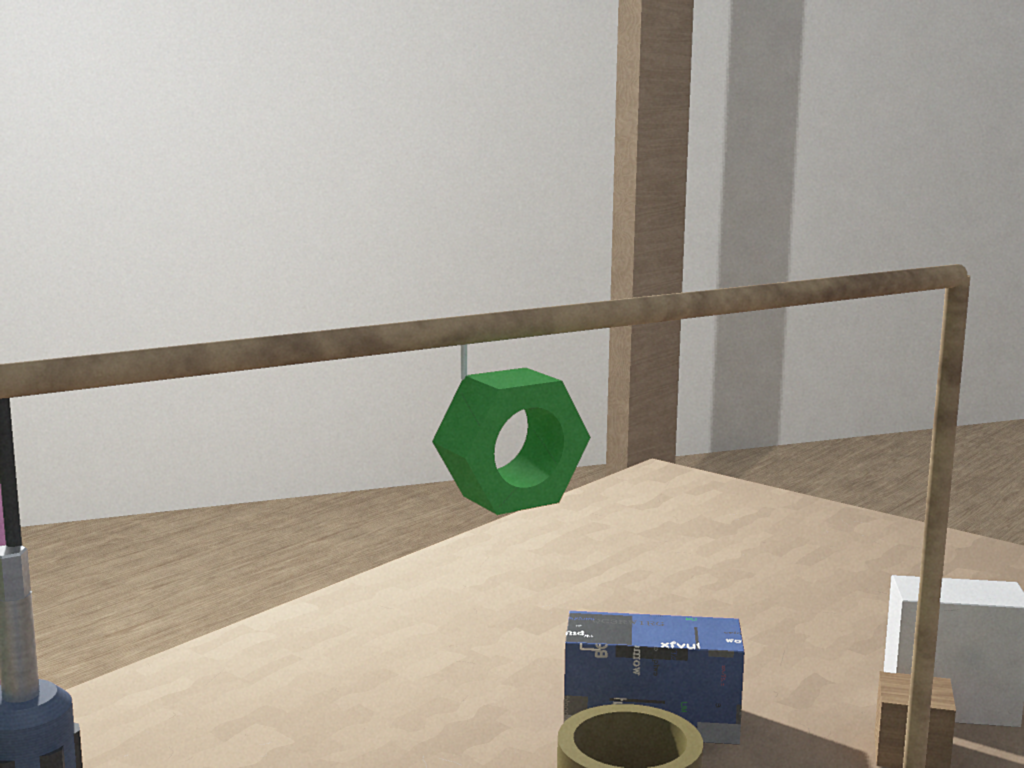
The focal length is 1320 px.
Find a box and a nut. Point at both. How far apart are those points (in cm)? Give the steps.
Box: pixel (658, 667), depth ≈ 96.4 cm
Nut: pixel (539, 452), depth ≈ 34.0 cm
Offset in the image plane ≈ 21.4 cm
Depth offset = 96.4 - 34.0 = 62.4 cm
Distance = sqrt(offset in the image plane^2 + depth offset^2) = sqrt(21.4^2 + 62.4^2) = 66.0 cm
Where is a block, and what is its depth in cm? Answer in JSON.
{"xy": [896, 721], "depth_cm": 93.5}
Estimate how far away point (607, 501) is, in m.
1.505
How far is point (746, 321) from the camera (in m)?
3.812
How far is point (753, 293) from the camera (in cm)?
37.3
